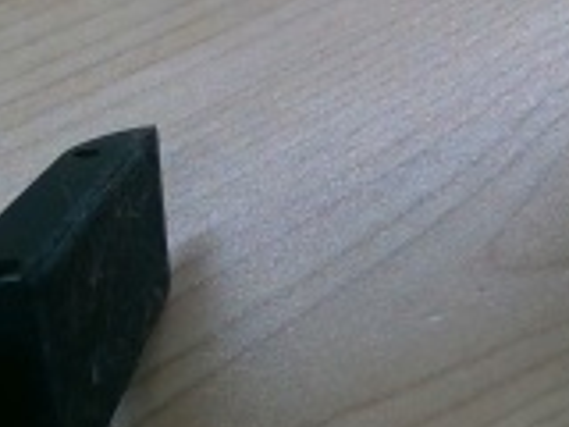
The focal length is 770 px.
How far is it from point (378, 314) over to point (300, 339), in metres? A rough figure will do. Answer: approximately 0.01 m
How far is it from point (197, 307) over to point (464, 254), in metres? A rough figure will do. Answer: approximately 0.04 m
How far is it from point (350, 129) over to point (147, 197), in metres? A rough figure will do. Answer: approximately 0.04 m
Depth reading at point (378, 314), in metres? A rough figure will do. Answer: approximately 0.11 m
depth of point (464, 254)
Use metres. A rough figure will do. Answer: approximately 0.11 m
What is the depth value of point (314, 136), in metres? A rough figure will do. Answer: approximately 0.12 m
I'd like to know which is nearer the camera: point (350, 129) or point (147, 197). Answer: point (147, 197)
